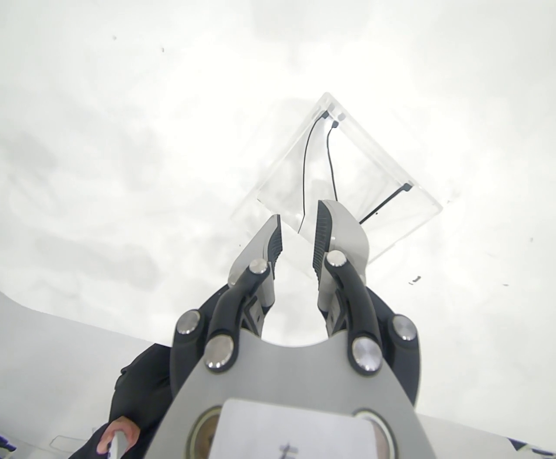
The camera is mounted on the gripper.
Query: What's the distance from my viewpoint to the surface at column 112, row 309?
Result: roughly 0.243 m
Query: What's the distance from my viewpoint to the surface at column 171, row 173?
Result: roughly 0.163 m
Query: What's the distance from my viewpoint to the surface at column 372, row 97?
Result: roughly 0.127 m
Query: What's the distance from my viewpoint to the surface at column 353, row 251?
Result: roughly 0.089 m
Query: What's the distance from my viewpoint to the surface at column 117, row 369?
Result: roughly 1.627 m
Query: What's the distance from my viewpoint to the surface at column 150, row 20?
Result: roughly 0.123 m
